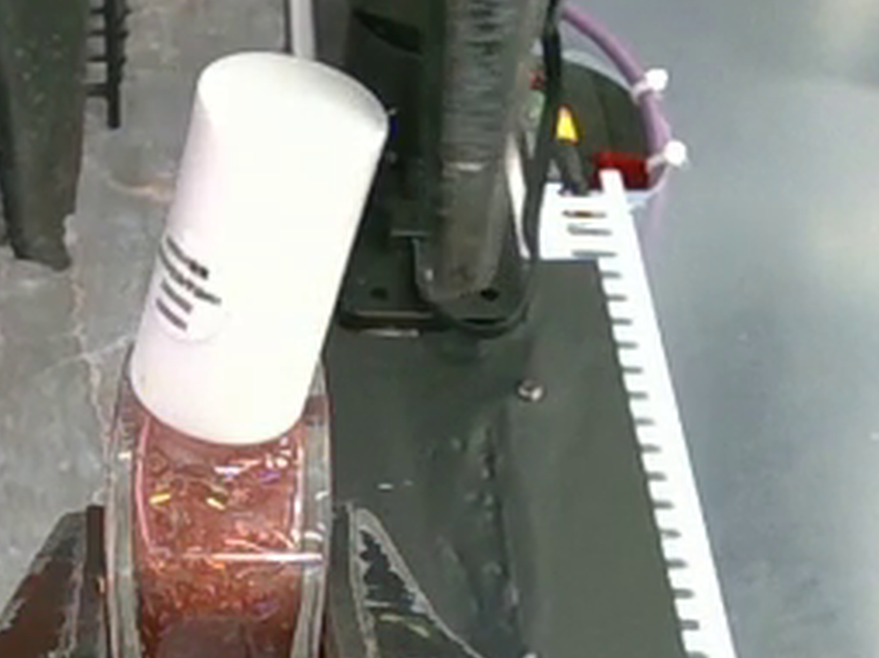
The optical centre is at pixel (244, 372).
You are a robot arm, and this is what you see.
xyz of the bottle relative to the camera, in centimeters, axes x right, y up, z backward.
(-0.2, -0.8, -12.1)
